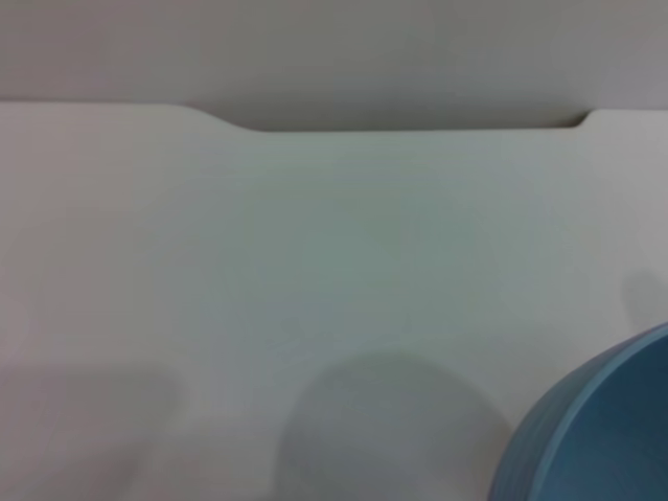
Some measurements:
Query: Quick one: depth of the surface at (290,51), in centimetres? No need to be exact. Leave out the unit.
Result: 41
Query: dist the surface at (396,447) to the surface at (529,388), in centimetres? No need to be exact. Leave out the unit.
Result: 9
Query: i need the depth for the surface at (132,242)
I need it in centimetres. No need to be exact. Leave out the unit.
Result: 35
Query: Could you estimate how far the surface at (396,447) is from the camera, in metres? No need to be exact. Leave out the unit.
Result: 0.31
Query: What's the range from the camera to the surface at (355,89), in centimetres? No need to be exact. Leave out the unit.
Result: 45
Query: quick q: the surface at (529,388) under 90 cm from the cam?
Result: Yes
